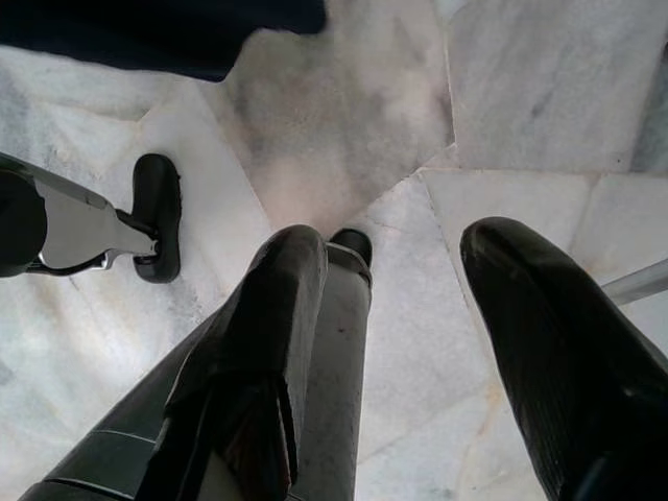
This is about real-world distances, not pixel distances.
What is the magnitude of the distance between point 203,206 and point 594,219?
56.4cm

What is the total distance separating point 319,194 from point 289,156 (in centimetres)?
7.1

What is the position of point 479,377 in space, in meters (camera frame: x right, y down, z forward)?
(0.223, 0.201, 0.637)

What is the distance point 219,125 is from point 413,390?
495mm

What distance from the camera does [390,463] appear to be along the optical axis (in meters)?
0.674

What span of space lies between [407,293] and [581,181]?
28.7cm

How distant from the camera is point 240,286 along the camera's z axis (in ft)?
0.273

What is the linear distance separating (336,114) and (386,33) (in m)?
0.126

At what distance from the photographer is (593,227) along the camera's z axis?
59.0 centimetres

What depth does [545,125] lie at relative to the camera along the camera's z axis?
0.575 metres

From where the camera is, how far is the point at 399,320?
25.02 inches

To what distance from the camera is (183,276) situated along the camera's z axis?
0.661m

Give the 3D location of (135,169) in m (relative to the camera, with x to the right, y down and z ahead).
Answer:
(-0.293, -0.111, 0.633)

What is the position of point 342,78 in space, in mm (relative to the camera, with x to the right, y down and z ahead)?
(16, -232, 595)

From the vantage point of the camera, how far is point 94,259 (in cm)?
46.3

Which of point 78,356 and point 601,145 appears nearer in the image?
point 601,145

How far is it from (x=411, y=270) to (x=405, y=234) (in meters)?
0.055

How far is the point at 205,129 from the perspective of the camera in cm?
62.7

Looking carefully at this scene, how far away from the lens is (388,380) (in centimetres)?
65.3

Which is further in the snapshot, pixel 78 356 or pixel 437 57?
pixel 78 356
